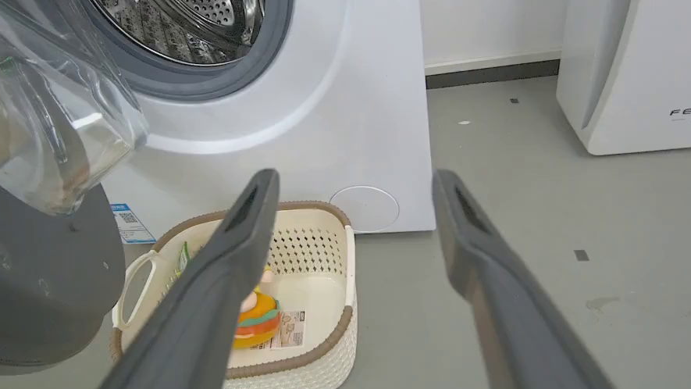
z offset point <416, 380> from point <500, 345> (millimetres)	449
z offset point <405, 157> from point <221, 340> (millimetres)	467
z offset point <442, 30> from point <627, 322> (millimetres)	375
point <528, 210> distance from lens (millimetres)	672
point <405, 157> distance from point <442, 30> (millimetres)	509
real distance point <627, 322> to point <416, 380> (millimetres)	289
